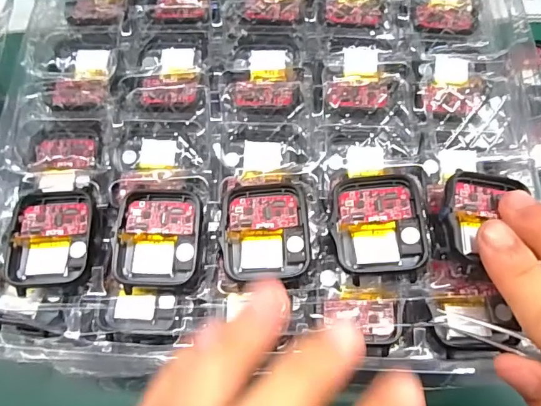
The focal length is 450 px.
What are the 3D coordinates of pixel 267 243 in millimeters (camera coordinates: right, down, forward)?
(-2, 18, 198)

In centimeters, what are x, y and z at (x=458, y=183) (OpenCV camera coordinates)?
(8.3, -0.8, 20.0)

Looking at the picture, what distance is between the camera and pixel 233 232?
20.0 centimetres

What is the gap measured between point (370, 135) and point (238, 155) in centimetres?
6.4

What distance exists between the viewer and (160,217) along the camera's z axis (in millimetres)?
204

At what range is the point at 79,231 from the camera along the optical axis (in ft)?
0.668

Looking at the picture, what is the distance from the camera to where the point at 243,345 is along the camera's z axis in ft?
0.441

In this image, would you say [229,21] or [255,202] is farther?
[229,21]

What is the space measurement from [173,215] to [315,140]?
0.076m

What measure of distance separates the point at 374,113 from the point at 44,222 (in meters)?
0.162

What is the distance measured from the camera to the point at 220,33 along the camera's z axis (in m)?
0.242

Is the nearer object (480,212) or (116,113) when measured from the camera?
(480,212)

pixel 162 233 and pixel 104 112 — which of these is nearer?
pixel 162 233

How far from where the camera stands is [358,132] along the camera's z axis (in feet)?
0.710

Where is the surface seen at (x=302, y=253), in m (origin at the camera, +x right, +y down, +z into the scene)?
(0.014, 0.021, 0.193)

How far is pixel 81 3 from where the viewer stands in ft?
0.859

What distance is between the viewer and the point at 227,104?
226mm

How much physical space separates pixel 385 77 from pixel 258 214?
0.099 metres

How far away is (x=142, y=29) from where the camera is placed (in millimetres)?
246

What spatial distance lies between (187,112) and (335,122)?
7.3 cm

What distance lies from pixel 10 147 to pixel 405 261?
7.36 inches
